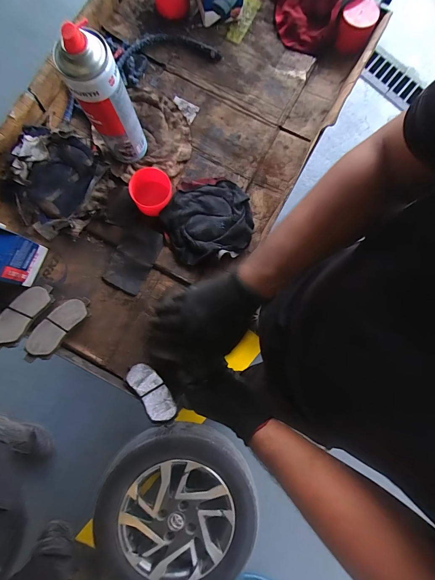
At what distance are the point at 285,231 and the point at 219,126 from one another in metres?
0.32

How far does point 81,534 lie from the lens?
124.5 centimetres

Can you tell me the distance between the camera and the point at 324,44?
1.870 ft

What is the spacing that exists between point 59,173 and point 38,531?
1.40 m

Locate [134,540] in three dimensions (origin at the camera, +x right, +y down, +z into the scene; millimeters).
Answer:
(-310, 934, 1118)

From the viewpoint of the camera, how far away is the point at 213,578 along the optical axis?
109.0 centimetres

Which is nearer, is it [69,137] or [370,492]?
[370,492]

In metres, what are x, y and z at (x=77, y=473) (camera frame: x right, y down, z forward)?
(-0.594, 0.776, 1.269)

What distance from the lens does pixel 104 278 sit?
0.53m

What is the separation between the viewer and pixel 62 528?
1253 mm

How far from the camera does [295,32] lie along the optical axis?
1.879ft

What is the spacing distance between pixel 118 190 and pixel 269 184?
269mm

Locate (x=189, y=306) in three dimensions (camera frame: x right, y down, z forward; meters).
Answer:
(-0.038, 0.023, 0.418)

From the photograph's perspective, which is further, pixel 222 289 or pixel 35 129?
pixel 35 129

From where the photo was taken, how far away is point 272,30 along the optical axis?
588 millimetres

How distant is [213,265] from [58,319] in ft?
0.88

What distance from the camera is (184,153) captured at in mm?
546

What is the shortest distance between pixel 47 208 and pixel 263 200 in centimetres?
37.8

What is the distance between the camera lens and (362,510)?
299mm

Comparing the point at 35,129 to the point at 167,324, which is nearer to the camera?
the point at 167,324

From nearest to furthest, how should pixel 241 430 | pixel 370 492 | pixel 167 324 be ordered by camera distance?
1. pixel 370 492
2. pixel 241 430
3. pixel 167 324

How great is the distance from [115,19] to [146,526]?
1491mm

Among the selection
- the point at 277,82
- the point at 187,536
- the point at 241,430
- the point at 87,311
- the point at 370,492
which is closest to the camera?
the point at 370,492
